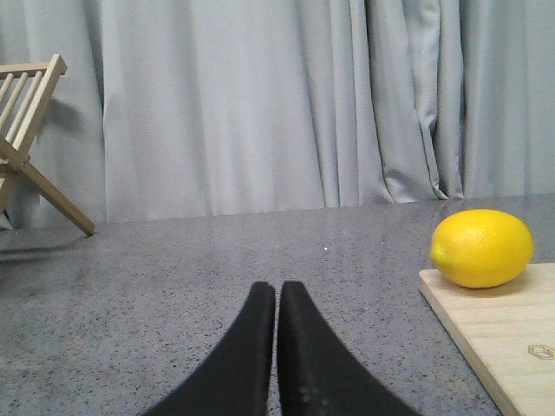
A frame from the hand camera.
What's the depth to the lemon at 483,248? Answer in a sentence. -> That's 0.334 m.
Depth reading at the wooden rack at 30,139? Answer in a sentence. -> It's about 0.553 m away.
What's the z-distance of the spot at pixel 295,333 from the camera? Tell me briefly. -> 0.086 m from the camera.
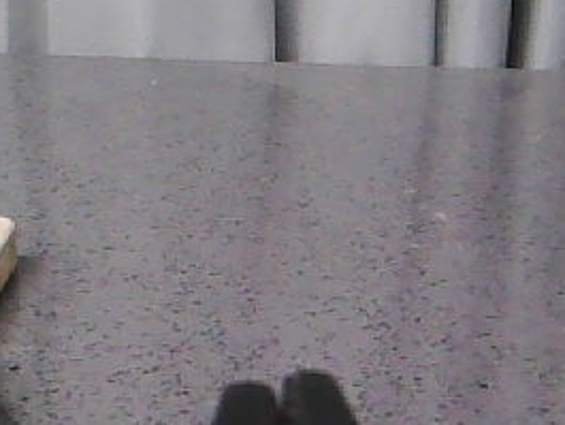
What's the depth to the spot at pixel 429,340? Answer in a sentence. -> That's 0.362 m.
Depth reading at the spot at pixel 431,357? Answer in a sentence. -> It's about 0.352 m away.
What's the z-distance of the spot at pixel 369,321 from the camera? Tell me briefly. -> 0.372 m from the camera.
